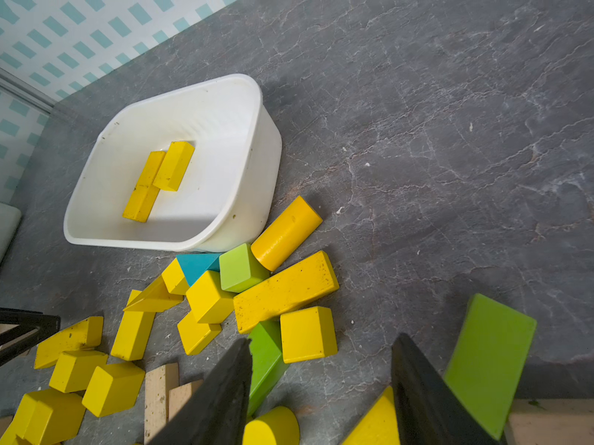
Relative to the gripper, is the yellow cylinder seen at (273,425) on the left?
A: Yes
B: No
A
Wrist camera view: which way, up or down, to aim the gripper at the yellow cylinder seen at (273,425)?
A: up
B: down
B
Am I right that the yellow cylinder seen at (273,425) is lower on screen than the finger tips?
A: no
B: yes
B
